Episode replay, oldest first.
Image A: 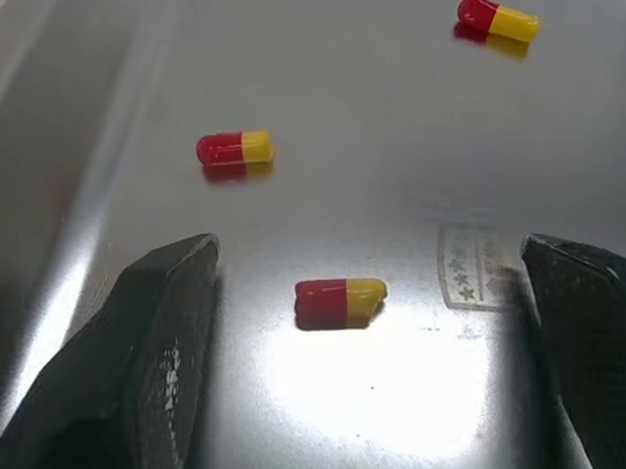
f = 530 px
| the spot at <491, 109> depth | 133 mm. |
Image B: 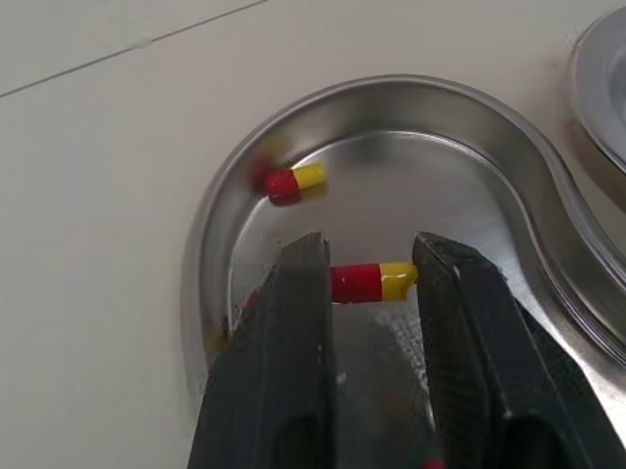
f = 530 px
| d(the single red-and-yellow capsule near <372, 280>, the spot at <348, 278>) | 5 mm. |
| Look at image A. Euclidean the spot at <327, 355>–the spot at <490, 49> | 98 mm. |
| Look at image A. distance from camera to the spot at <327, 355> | 101 mm. |
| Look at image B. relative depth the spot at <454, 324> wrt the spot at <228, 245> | -98 mm. |
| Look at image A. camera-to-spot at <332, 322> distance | 103 mm. |
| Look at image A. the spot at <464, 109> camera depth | 133 mm. |
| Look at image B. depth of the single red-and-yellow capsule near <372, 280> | 103 mm. |
